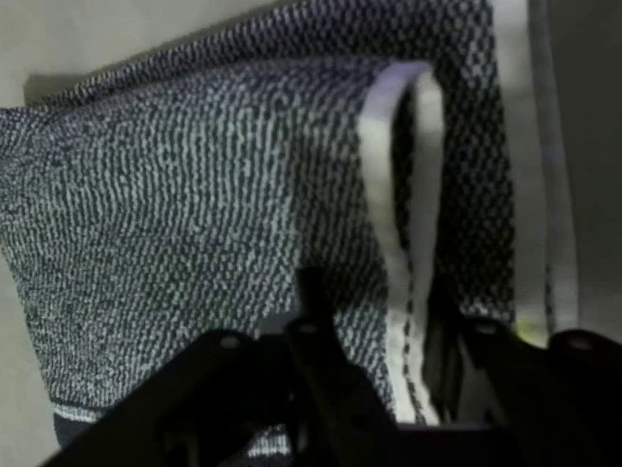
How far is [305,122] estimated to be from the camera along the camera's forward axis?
137 millimetres

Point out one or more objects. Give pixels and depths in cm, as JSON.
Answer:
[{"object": "towel", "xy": [166, 219], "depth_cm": 17.1}]

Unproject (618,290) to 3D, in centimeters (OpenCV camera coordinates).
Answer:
(8.9, 1.7, 16.5)

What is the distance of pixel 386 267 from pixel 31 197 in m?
0.139

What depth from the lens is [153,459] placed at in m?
0.084

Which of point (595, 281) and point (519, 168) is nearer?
point (519, 168)

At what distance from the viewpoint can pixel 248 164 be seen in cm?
14.8

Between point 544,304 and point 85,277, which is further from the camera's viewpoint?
point 85,277

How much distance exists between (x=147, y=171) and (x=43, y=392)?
206 millimetres

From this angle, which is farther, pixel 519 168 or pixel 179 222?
pixel 179 222

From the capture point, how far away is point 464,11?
0.133 m

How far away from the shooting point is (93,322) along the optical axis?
20.6 cm

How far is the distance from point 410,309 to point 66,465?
94 millimetres

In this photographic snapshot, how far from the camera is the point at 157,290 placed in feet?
0.605

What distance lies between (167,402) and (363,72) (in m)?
0.089

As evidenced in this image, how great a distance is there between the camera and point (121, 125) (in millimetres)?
167

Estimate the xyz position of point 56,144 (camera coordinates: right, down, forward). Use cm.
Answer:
(-9.0, -3.1, 18.5)

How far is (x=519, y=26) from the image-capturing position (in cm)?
13.0
